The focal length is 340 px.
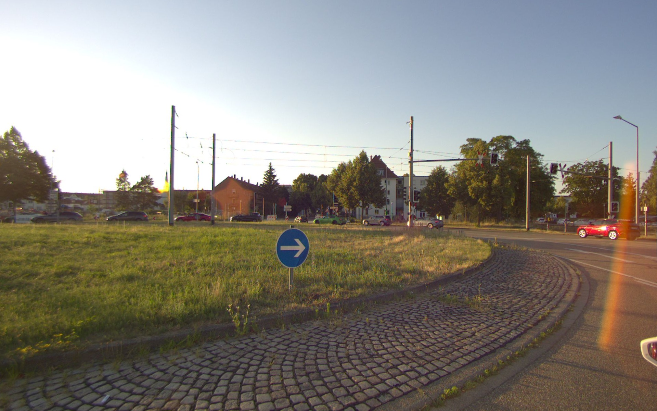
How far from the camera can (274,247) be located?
16.7 feet

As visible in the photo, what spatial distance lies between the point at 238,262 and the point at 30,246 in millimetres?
6401

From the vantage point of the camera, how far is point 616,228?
26.5 m

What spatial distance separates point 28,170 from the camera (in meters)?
54.7

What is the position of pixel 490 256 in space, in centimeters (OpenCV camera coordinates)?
(502, 145, 1059)

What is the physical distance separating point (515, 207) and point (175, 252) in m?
63.8

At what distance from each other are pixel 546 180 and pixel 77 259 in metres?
65.5

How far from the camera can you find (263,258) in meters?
7.84

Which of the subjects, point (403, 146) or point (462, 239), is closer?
point (462, 239)

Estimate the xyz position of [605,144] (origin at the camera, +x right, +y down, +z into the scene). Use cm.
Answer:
(2618, -581, 3210)

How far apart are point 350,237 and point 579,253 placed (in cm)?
892

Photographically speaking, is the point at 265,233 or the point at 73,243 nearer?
the point at 73,243

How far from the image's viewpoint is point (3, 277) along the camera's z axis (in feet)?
18.0

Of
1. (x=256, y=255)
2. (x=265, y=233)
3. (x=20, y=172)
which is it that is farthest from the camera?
(x=20, y=172)

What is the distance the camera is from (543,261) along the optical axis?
9.90 meters

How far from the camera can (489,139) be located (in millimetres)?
53546

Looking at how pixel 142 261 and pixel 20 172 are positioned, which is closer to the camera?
pixel 142 261

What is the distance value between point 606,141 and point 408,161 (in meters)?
21.3

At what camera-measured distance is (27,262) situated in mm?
6783

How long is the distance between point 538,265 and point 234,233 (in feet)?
35.4

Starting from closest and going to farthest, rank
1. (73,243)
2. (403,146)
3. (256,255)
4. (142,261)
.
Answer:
(142,261) < (256,255) < (73,243) < (403,146)

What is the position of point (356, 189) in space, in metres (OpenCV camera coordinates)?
(4.25, -2.97, 56.18)

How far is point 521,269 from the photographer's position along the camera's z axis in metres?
8.32
